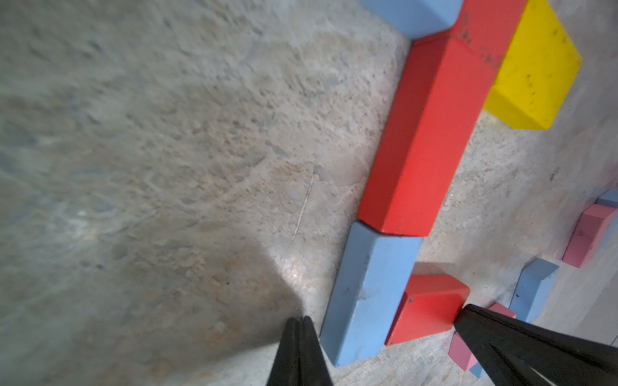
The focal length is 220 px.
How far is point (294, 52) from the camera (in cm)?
6.5
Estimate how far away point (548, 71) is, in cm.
9.9
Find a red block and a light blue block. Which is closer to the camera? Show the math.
Red block: pixel (454, 59), depth ≈ 7.0 cm
Light blue block: pixel (537, 278), depth ≈ 19.6 cm
Depths: 7.0 < 19.6
Closer to the camera: red block
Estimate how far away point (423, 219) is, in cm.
8.8
